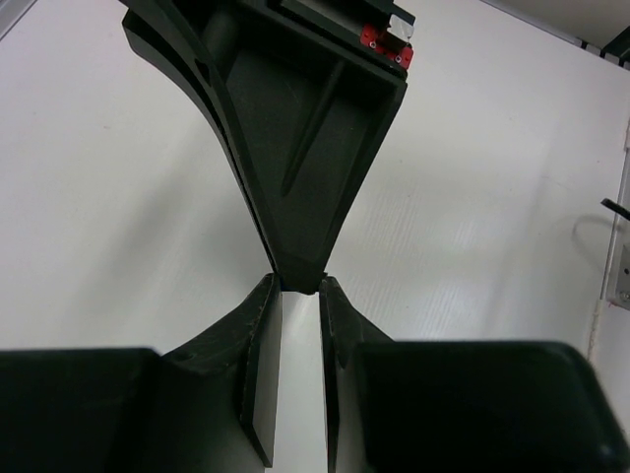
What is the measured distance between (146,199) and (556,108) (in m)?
0.497

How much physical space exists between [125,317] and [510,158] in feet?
1.458

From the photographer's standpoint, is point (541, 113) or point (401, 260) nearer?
point (401, 260)

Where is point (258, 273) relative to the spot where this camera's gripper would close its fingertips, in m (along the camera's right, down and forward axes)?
(-0.051, 0.016, 0.222)

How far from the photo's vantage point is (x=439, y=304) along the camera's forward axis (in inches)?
15.29

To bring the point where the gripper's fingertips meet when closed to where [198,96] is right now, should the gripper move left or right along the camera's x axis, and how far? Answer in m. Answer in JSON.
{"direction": "left", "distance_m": 0.039}

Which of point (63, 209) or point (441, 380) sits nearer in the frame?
point (441, 380)

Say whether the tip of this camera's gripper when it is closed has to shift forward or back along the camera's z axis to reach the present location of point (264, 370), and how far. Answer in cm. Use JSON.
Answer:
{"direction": "back", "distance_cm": 5.4}

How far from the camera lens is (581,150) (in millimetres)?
470

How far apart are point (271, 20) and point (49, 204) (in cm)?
34.3

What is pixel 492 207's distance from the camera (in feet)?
1.406

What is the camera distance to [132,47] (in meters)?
0.156

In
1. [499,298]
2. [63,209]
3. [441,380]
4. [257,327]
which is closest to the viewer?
[441,380]

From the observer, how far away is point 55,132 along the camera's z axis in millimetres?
380

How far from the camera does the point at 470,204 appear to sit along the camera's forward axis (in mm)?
425

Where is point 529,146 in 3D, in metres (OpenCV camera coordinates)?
(0.252, -0.109, 0.460)

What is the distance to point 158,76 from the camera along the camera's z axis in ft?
1.356

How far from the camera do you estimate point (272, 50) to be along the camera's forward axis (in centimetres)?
12.9

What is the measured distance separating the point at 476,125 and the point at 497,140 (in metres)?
0.030

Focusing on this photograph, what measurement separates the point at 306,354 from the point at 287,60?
0.926 feet

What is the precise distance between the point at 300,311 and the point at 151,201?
18.1 cm

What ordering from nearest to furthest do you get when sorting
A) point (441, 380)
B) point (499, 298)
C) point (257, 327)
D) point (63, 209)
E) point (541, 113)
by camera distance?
point (441, 380), point (257, 327), point (63, 209), point (499, 298), point (541, 113)

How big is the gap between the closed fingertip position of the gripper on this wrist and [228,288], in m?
0.230

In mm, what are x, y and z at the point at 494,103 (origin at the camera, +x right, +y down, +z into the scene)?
(216, -163, 470)

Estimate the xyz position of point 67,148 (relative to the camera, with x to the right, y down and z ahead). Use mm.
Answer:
(-248, -88, 378)

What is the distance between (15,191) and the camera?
0.359 m
